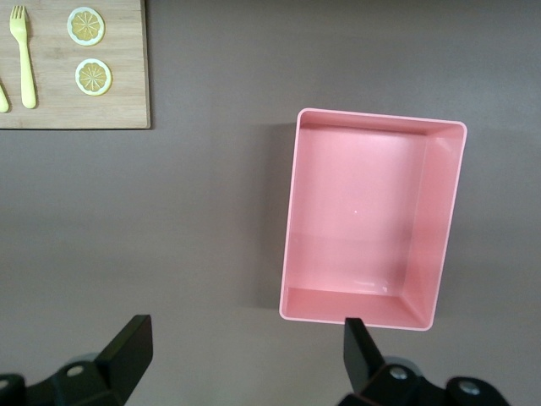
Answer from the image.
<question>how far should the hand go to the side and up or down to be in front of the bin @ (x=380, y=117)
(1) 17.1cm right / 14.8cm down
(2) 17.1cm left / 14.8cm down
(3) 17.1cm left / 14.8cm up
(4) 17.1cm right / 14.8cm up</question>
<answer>4</answer>
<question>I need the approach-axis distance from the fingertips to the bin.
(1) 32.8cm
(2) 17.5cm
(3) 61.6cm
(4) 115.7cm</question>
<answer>1</answer>
